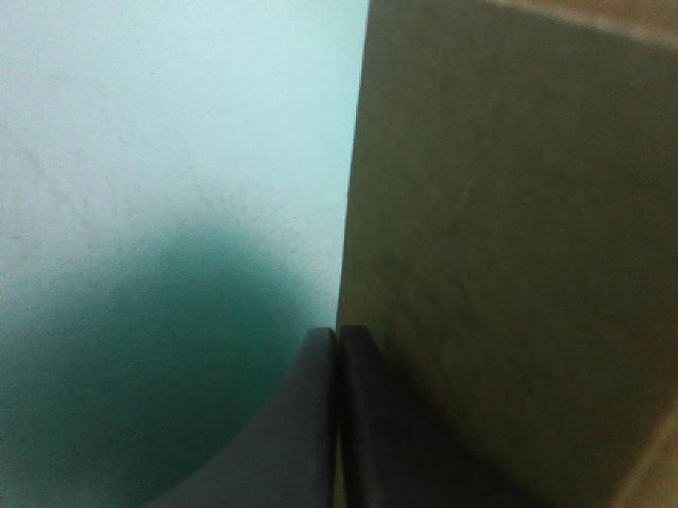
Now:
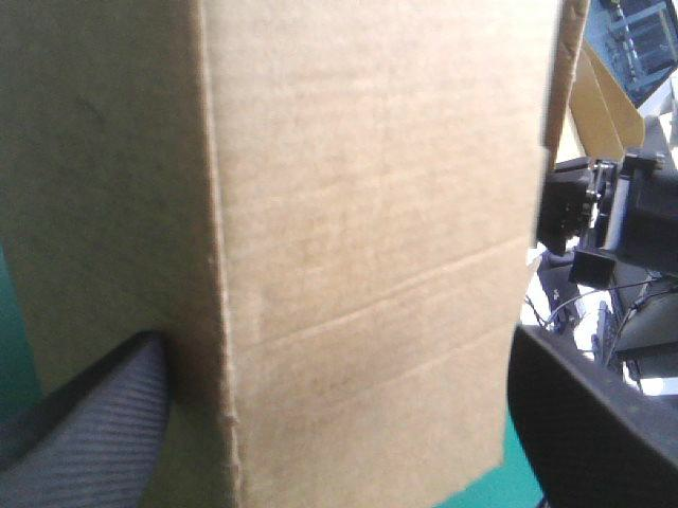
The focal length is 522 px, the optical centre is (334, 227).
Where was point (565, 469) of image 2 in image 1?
on the gripper
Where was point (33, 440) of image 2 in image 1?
on the gripper
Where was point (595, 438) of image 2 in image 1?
on the gripper
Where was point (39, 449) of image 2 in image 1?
on the gripper
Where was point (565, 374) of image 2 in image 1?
on the gripper
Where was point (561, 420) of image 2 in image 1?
on the gripper
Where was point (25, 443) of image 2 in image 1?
on the gripper
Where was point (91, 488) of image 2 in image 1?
on the gripper
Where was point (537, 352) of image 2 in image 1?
on the gripper
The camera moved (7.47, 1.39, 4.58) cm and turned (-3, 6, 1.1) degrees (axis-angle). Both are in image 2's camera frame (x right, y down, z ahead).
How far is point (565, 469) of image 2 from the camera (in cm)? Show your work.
Same point in image 1: it moves with the camera, so can't triangulate
Estimated depth ≈ 9.5 cm
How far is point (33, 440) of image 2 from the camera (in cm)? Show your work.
Same point in image 1: it moves with the camera, so can't triangulate
Estimated depth ≈ 7.5 cm
